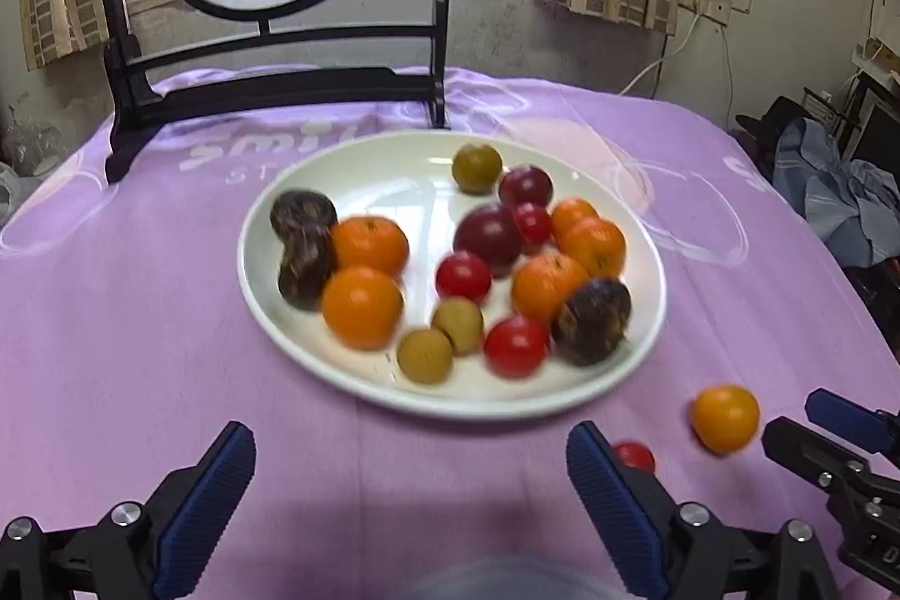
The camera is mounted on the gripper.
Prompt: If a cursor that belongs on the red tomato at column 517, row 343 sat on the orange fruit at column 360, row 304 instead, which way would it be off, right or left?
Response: left

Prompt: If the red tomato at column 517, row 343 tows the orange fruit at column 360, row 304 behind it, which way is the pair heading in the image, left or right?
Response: right

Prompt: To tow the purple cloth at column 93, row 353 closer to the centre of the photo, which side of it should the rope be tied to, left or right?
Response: right

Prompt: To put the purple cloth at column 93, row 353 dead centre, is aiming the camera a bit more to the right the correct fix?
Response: no

